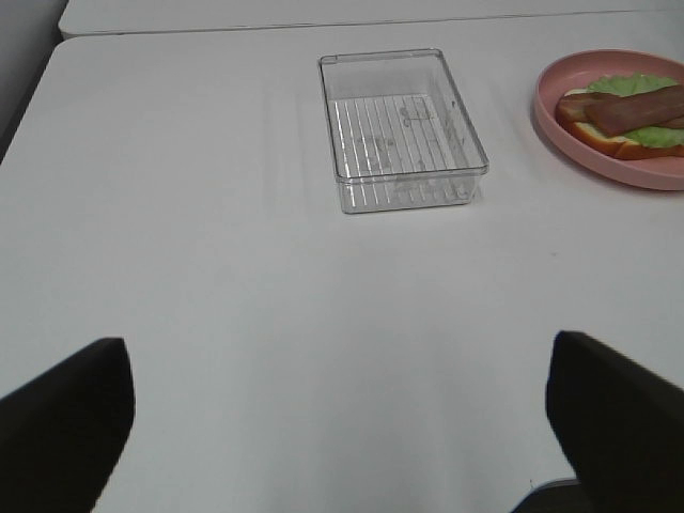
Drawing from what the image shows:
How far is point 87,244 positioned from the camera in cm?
45.6

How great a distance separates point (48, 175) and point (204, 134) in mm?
152

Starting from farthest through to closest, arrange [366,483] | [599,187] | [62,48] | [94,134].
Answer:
[62,48]
[94,134]
[599,187]
[366,483]

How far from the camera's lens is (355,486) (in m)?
0.33

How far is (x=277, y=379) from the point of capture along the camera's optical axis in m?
0.38

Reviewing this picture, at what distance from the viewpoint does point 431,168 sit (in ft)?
1.71

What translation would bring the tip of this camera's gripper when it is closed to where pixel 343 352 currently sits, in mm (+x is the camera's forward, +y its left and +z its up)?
(269, -3, -56)

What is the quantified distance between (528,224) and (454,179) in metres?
0.08

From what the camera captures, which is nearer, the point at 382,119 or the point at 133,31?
the point at 382,119

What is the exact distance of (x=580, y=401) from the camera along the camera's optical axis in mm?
108

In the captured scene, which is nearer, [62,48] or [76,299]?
[76,299]

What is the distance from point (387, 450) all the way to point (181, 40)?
55.6 centimetres

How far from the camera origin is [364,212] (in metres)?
0.48

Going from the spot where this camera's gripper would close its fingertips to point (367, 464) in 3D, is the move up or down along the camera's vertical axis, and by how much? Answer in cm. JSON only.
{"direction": "down", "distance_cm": 11.6}

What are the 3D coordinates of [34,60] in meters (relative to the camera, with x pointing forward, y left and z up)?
(0.670, 0.384, 0.217)

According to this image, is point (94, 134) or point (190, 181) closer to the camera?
point (190, 181)

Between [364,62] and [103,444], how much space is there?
51.9 centimetres

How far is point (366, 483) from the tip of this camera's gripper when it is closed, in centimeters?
24.5

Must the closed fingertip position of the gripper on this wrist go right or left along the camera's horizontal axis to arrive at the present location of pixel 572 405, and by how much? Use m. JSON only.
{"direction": "right", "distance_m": 0.049}

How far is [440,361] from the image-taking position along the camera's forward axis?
0.39m

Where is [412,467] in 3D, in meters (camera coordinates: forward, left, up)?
(0.337, -0.046, -0.149)

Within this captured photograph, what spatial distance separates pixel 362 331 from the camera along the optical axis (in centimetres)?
40.1

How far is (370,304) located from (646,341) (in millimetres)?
206

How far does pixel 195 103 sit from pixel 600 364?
0.56m

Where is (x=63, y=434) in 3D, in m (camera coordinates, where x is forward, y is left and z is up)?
(0.093, 0.048, -0.035)

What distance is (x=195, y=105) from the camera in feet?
1.92

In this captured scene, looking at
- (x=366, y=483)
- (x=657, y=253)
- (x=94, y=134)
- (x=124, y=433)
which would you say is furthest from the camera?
(x=94, y=134)
